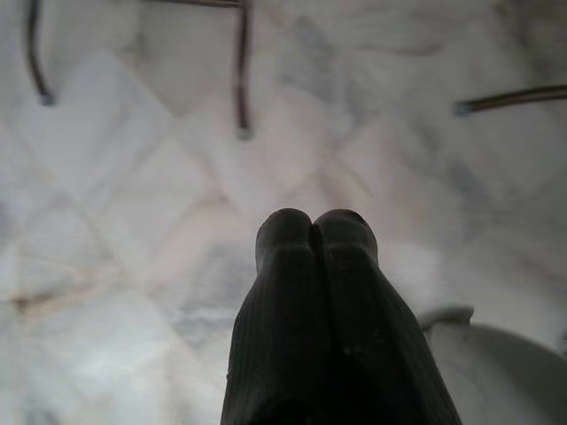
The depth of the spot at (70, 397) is 0.728 meters.
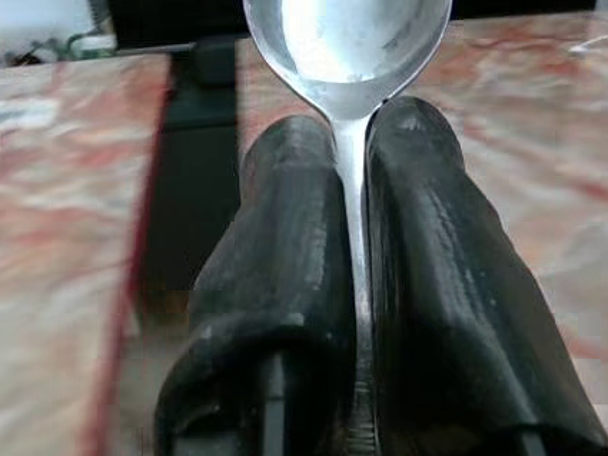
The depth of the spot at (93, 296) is 0.357 meters.
